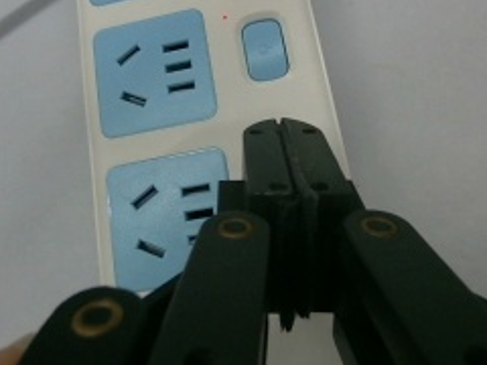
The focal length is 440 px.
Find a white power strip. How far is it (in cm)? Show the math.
Position in the image: (199, 65)
Opposite edges: (86, 90), (324, 67)
Apparent span = √((324 - 86)² + (90 - 67)²) = 239 px
True span ≈ 7.0 cm
Distance from the camera = focal length × true span / apparent span = 440 × 7.0 / 239 = 12.9 cm
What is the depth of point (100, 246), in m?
0.12
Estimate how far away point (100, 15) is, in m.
0.14
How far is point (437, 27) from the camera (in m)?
0.15
